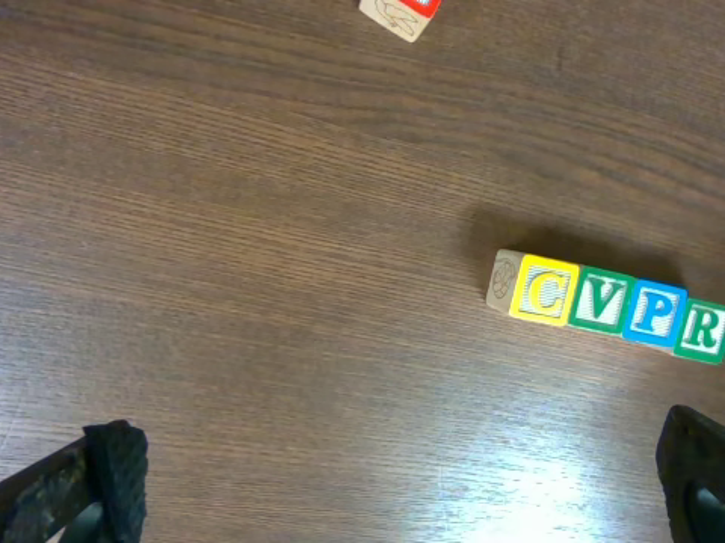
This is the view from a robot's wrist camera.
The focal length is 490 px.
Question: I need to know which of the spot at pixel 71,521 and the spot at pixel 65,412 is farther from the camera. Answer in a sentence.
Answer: When the spot at pixel 71,521 and the spot at pixel 65,412 are compared by camera distance, the farther is the spot at pixel 65,412.

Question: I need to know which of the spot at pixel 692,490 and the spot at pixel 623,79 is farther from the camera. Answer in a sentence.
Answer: When the spot at pixel 692,490 and the spot at pixel 623,79 are compared by camera distance, the farther is the spot at pixel 623,79.

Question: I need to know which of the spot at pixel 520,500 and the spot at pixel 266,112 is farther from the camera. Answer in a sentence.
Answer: When the spot at pixel 520,500 and the spot at pixel 266,112 are compared by camera distance, the farther is the spot at pixel 520,500.

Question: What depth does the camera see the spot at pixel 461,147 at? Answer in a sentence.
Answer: Along the camera's viewing axis, the spot at pixel 461,147 is 9.5 inches out.

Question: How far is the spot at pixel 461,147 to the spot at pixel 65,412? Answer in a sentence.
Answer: The vector from the spot at pixel 461,147 to the spot at pixel 65,412 has a length of 8.9 inches.

